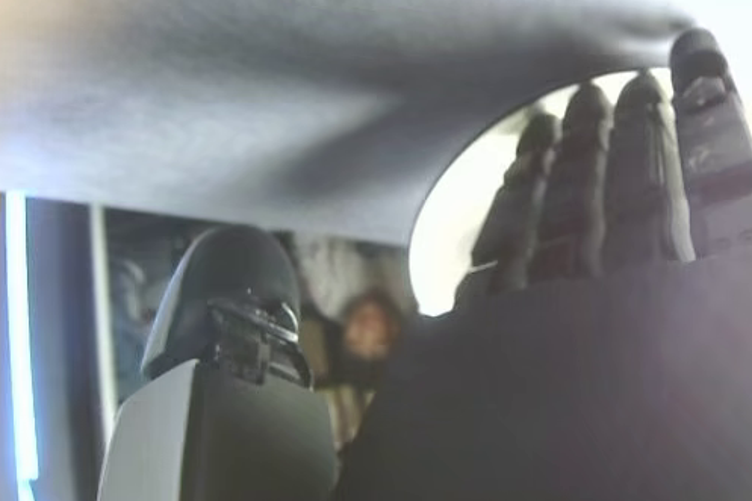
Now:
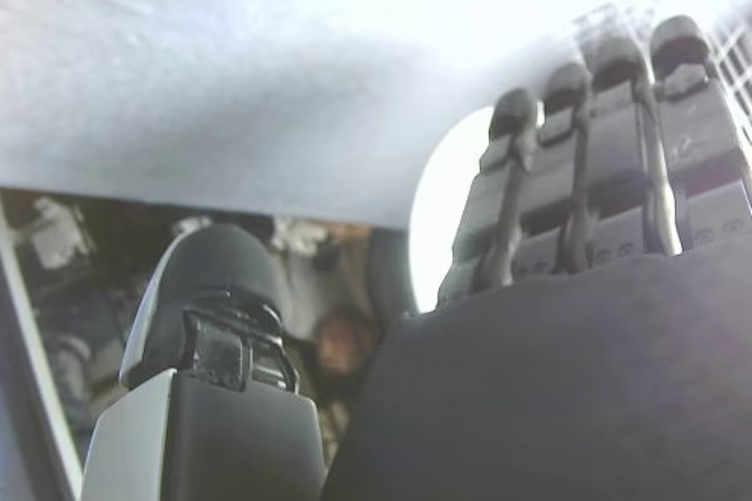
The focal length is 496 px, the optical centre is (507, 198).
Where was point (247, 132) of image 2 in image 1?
[390, 190]
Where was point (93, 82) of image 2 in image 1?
[271, 146]
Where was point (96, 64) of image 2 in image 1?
[284, 135]
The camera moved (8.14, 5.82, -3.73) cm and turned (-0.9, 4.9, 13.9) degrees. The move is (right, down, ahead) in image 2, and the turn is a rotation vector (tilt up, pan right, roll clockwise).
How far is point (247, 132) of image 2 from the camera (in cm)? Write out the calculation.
In image 1: (390, 190)
Lens distortion: small
Without the rotation = (390, 190) rotated by (0.9, -4.9, -13.9) degrees = (345, 216)
Parallax in x = 345 − 247 = 98 px
Pixels from centre = 345 − 507 = -162 px
Depth = (focal length × move right − pixels from centre × move ahead) ÷ parallax = (496 × 8.14 − (-162) × (-3.73)) ÷ 98 = (4037.44 − 604.26) ÷ 98 = 3433.18 ÷ 98 = 35.0 cm
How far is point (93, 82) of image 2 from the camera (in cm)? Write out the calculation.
In image 1: (271, 146)
Lens distortion: small
Without the rotation = (271, 146) rotated by (0.9, -4.9, -13.9) degrees = (210, 202)
Parallax in y = 202 − 82 = 120 px
Pixels from centre = 202 − 198 = 4 px
Depth = (focal length × move down − pixels from centre × move ahead) ÷ parallax = (496 × 5.82 − 4 × (-3.73)) ÷ 120 = (2886.72 − (-14.92)) ÷ 120 = 2901.64 ÷ 120 = 24.2 cm
